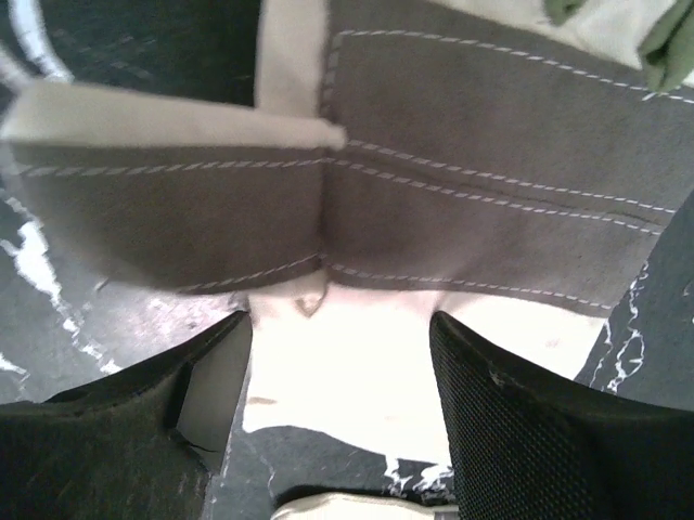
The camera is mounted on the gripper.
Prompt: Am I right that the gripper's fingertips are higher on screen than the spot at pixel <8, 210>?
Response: no

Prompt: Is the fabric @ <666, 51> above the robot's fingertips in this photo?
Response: yes

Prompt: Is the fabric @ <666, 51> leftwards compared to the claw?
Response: no

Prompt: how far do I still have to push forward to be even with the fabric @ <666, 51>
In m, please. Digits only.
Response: 0.031

